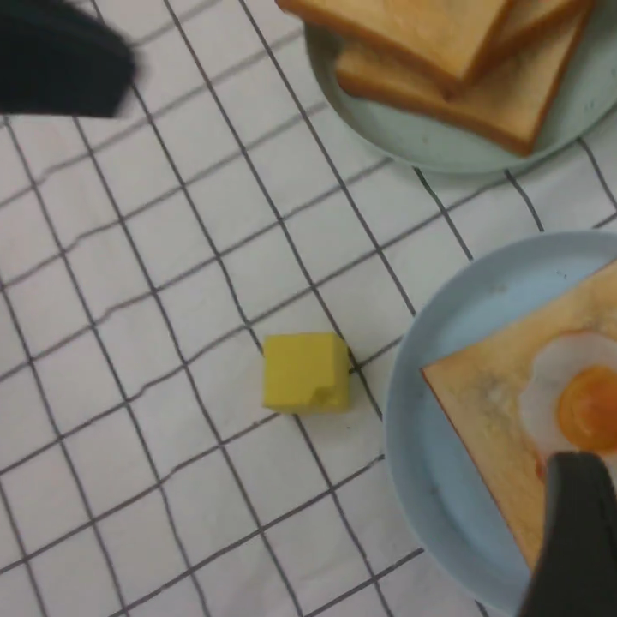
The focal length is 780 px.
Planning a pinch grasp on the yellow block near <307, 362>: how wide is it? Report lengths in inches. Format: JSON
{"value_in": 1.6}

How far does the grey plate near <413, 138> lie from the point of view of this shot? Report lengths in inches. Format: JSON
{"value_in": 17.1}

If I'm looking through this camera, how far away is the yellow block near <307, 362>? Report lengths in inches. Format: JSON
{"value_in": 14.9}

